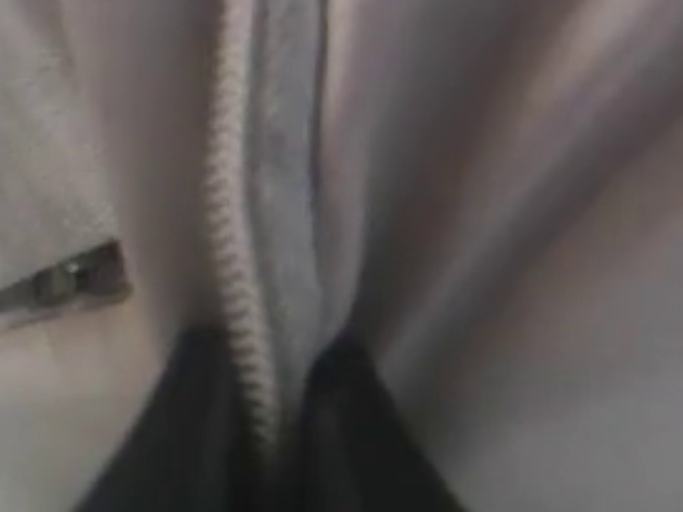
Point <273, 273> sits 11.1 centimetres from the camera.
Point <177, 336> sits 12.5 centimetres from the camera.
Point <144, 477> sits 9.2 centimetres from the camera.
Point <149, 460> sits 9.4 centimetres from the camera.
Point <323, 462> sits 9.5 centimetres from the camera.
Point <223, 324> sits 11.8 centimetres from the camera.
